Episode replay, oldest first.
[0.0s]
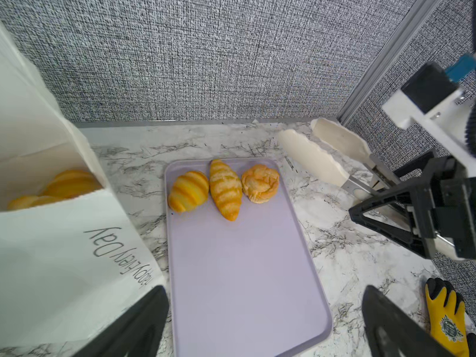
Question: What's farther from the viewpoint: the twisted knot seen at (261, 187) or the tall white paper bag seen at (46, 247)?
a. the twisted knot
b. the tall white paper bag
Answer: a

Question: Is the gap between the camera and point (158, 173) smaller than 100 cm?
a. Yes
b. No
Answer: a

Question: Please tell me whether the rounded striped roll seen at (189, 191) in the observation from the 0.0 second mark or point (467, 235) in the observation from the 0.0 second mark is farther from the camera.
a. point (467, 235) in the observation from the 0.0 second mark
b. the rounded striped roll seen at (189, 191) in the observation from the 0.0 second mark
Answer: b

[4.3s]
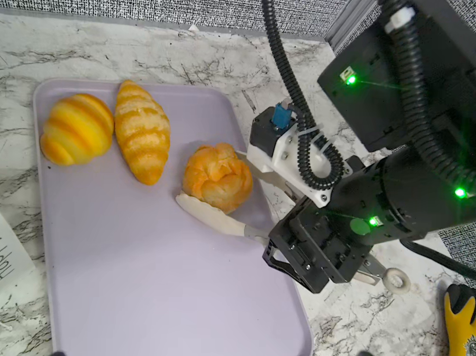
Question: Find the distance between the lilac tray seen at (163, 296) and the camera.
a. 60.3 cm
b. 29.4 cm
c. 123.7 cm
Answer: b

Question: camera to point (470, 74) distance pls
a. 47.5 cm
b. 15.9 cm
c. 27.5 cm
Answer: b

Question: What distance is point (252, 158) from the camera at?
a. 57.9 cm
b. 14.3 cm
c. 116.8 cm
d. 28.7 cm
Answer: d

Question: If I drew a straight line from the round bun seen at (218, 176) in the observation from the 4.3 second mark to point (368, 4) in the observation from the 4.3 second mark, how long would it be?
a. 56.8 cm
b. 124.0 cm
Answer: a

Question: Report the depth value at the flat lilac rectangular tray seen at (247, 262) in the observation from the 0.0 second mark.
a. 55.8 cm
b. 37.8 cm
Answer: b

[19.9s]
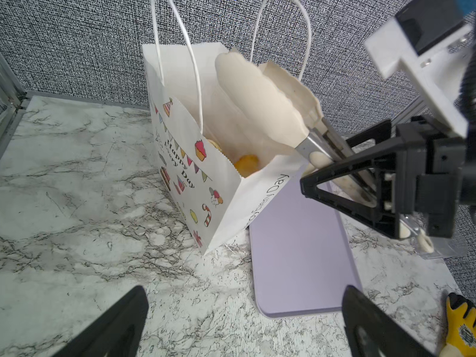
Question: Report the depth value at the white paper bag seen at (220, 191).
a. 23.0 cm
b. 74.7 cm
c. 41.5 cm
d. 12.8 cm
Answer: a

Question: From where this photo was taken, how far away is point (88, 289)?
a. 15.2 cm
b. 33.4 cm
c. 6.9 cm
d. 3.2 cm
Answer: b

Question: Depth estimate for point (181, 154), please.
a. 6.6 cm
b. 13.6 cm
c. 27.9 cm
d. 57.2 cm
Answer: c

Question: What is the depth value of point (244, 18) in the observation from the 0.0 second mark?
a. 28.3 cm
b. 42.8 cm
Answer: b

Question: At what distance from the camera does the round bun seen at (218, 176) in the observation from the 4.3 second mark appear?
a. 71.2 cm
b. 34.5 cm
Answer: b

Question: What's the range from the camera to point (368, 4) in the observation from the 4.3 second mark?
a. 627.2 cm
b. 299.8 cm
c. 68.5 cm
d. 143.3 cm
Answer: c

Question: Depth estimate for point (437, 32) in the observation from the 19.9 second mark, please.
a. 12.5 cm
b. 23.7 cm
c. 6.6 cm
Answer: a

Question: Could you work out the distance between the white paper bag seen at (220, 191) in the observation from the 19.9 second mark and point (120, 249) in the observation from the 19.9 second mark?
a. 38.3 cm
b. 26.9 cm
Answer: b

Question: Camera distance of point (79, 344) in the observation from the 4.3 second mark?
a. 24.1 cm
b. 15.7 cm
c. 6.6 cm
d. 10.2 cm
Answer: a

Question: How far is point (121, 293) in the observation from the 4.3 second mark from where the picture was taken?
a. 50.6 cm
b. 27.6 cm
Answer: b

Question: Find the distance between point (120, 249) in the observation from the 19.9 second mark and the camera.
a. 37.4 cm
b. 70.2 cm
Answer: a

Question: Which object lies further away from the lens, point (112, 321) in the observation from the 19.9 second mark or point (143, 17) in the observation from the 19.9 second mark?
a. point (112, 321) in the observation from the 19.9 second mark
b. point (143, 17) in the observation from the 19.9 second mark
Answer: b

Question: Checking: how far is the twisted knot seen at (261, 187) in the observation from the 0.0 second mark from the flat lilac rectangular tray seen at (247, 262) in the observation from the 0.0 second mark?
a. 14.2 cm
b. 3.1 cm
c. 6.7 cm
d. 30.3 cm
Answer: a

